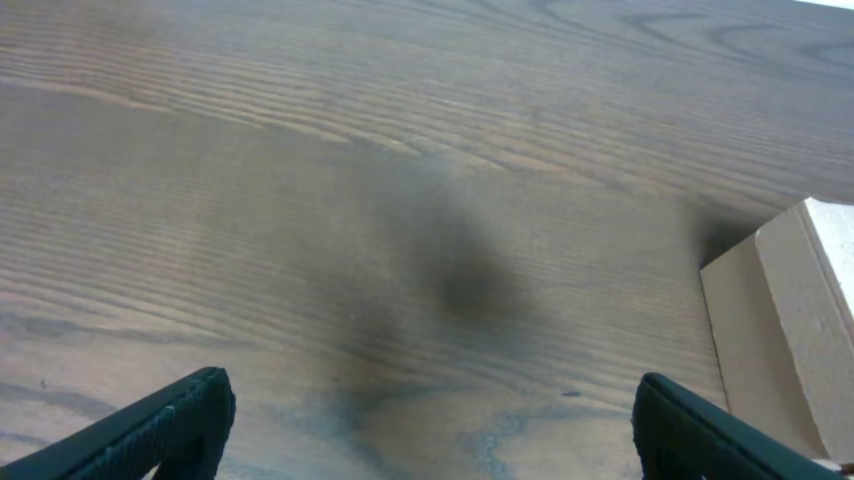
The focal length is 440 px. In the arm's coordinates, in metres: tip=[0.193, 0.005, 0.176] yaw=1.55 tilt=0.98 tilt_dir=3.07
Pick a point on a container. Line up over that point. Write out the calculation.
Container: pixel (787, 332)
Where the gripper would land: (403, 455)
Error right in the picture ≈ 0.214 m
Error up in the picture ≈ 0.060 m
Picture right, in the arm's axes = (cos(yaw), sin(yaw)) = (cos(1.55), sin(1.55)) = (0.021, 1.000)
Picture up, in the arm's axes = (-sin(yaw), cos(yaw)) = (-1.000, 0.021)
Move = error right × picture right + error up × picture up = 0.214 × (0.021, 1.000) + 0.060 × (-1.000, 0.021) = (-0.056, 0.215) m
Target = tip + move = (0.193, 0.005) + (-0.056, 0.215) = (0.137, 0.220) m
Length of the move = √((-0.056)² + 0.215²) = 0.222 m
Lined up before the move (within 0.02 m)? 0.222 ≥ 0.02, so no
